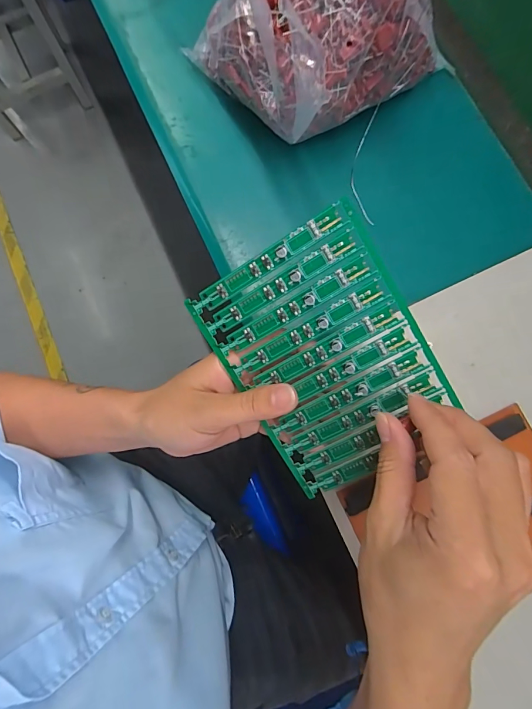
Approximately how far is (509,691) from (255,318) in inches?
14.63

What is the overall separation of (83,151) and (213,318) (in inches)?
51.25

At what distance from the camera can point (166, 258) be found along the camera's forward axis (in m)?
1.151

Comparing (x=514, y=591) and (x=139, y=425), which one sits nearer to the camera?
(x=514, y=591)

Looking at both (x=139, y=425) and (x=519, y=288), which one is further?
(x=519, y=288)

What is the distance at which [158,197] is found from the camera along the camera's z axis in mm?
1177

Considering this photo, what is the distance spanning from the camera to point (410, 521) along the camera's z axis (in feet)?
0.657

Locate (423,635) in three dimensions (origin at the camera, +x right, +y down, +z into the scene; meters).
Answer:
(0.074, 0.132, 0.178)

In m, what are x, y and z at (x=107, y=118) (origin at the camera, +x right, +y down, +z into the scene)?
(-0.512, -0.762, 1.228)

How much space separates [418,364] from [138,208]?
46.39 inches

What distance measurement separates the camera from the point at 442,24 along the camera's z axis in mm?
407

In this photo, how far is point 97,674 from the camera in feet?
0.782

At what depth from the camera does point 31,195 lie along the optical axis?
121.6 cm

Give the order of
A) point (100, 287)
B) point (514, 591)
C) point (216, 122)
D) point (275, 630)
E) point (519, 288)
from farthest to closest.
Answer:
point (100, 287)
point (275, 630)
point (216, 122)
point (519, 288)
point (514, 591)

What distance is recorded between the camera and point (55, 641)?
8.96 inches

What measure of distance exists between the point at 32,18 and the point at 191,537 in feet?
5.025

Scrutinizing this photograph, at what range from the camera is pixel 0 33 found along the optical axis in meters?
1.163

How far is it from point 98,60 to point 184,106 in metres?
1.233

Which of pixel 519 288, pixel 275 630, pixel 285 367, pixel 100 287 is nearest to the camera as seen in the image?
pixel 285 367

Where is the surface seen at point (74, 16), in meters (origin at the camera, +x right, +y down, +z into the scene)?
(-0.656, -1.161, 1.308)

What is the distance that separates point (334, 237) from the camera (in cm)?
22.8

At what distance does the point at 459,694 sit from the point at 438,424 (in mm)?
134

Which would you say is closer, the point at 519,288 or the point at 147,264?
the point at 519,288
